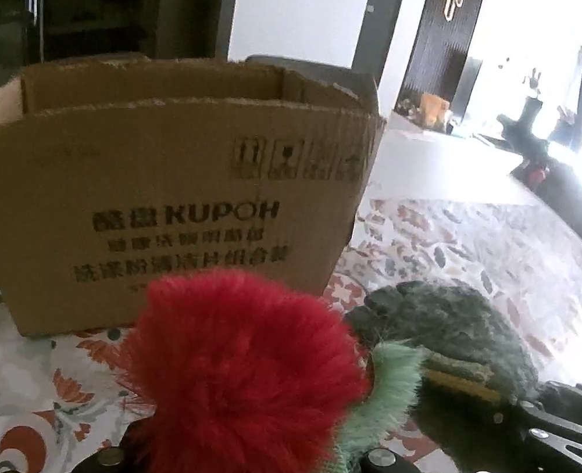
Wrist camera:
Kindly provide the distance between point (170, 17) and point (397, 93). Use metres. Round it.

2.0 meters.

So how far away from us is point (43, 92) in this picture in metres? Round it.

0.2 meters.

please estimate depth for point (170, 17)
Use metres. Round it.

1.3 meters.

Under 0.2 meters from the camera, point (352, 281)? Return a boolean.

False

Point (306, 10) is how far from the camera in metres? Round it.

1.3 meters.

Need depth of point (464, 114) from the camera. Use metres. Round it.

3.1 meters.

